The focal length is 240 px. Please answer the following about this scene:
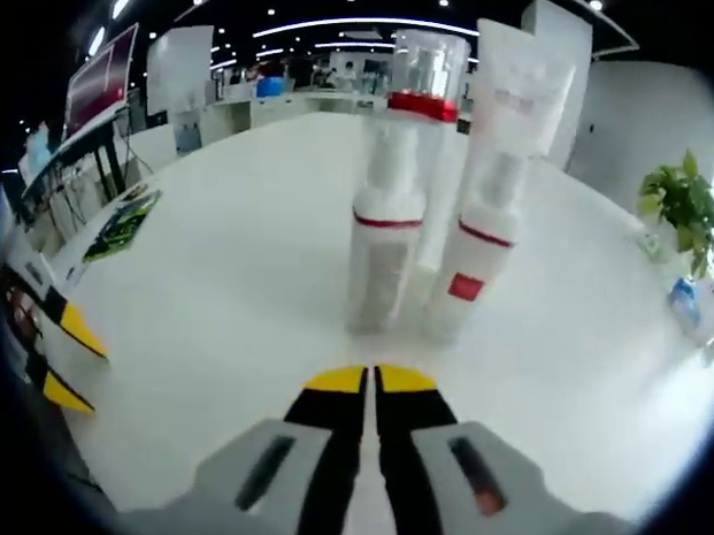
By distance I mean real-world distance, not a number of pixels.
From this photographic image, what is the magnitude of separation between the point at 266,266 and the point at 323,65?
5.745 m

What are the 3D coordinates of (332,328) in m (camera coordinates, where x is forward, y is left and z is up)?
(0.148, 0.015, -0.038)

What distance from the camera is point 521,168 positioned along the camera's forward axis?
7.1 cm

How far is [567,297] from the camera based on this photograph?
17.3 cm

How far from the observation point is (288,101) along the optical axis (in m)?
2.130

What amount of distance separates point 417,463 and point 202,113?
404.9cm

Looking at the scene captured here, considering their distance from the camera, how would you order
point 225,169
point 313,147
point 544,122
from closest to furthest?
1. point 544,122
2. point 225,169
3. point 313,147

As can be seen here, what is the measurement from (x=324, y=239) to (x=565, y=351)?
230 millimetres

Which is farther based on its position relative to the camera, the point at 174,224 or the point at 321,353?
the point at 174,224

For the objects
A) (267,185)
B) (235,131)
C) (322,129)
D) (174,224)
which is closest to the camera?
(174,224)

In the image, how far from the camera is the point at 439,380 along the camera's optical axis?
12.4 cm

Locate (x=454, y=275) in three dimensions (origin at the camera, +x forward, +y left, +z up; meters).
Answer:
(0.108, -0.046, -0.004)

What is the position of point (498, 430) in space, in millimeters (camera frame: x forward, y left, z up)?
(96, -79, -95)

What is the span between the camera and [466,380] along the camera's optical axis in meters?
0.123

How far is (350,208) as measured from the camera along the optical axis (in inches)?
10.06

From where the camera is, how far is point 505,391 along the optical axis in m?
0.114

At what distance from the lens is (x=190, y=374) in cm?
11.1

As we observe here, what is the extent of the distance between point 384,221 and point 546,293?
0.633 ft

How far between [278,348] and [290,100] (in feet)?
9.259

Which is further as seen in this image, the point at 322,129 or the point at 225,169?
the point at 322,129

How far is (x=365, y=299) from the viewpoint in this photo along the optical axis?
0.125 metres

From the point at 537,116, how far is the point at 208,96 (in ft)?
14.155

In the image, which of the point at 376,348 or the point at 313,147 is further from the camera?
the point at 313,147
